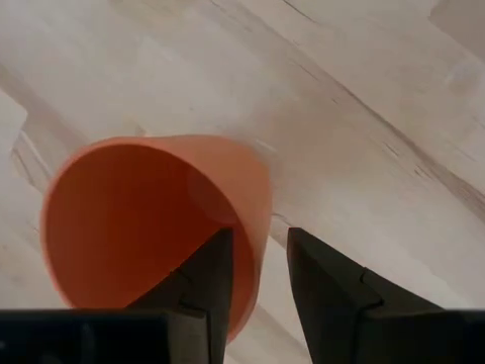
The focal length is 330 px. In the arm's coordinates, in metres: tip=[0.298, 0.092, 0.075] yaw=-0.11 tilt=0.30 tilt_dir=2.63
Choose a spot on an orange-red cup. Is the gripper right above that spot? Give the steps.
Orange-red cup: pixel (146, 195)
Where the gripper would land: (263, 239)
Offset right in the image ≈ -0.066 m
Offset up in the image ≈ 0.000 m
Image right, in the arm's axes = (cos(yaw), sin(yaw)) = (cos(-0.11), sin(-0.11)) = (0.994, -0.110)
Image up, in the arm's axes = (-sin(yaw), cos(yaw)) = (0.110, 0.994)
Move = offset right · image right + offset up · image up = -0.066 · (0.994, -0.110) + 0.000 · (0.110, 0.994) = (-0.066, 0.007) m
Target = tip + move = (0.298, 0.092) + (-0.066, 0.007) = (0.232, 0.099) m
Distance to move = √((-0.066)² + 0.007²) = 0.066 m
Lined up (within 0.02 m)? 0.066 ≥ 0.02, so no
